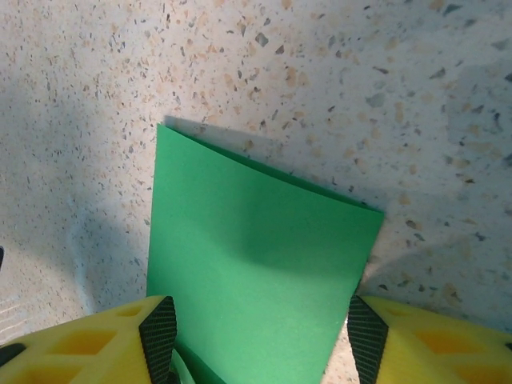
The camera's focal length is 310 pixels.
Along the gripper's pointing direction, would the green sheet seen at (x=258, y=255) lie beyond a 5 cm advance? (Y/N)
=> N
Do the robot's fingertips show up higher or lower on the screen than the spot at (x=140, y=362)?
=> higher
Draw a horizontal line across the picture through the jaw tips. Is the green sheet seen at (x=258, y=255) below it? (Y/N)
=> N
